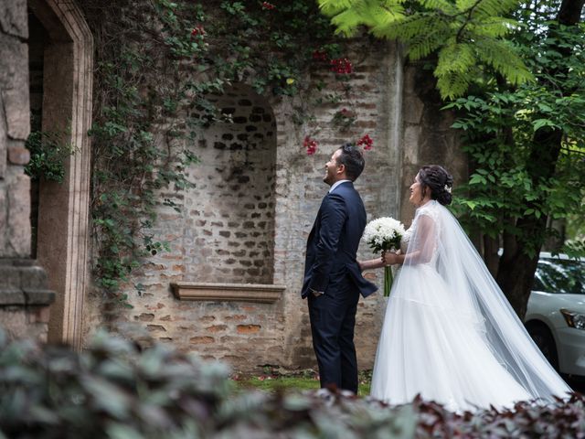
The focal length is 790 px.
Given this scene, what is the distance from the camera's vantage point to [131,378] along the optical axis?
198 cm

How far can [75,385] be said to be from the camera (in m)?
1.92

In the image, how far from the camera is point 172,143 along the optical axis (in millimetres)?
8273

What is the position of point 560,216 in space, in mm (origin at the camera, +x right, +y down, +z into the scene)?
(2821, -34, 8336)

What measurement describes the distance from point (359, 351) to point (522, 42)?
3.78 metres

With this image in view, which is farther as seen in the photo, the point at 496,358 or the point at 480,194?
the point at 480,194

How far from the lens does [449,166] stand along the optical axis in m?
8.98

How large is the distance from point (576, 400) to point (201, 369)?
1.92 meters

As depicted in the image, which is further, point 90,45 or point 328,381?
point 90,45

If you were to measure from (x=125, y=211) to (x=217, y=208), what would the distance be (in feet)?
4.40

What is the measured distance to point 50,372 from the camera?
1938mm

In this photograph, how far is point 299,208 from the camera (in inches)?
338

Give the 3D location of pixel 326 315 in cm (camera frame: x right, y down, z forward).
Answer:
(26, 72, 596)

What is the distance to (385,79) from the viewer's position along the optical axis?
869 centimetres

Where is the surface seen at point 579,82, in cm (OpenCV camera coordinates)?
(302, -144, 836)

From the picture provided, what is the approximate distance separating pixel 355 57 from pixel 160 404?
7265 millimetres

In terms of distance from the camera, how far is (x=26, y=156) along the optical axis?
426 centimetres

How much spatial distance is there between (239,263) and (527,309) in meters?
3.39

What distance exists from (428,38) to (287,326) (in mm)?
4002

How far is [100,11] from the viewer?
775cm
